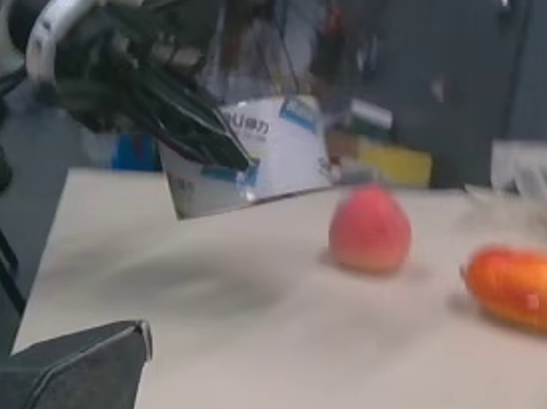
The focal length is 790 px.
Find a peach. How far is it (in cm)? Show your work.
Position in the image: (369, 235)
Edges: (369, 185), (369, 271)
Span in the image = 271 - 185 = 86 px
Real span ~ 5.7 cm
Distance from the camera = focal length * real span / span in the image = 790 * 5.7 / 86 = 52.4 cm
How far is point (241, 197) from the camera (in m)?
0.388
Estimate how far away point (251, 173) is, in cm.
38.5
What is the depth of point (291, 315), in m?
0.441
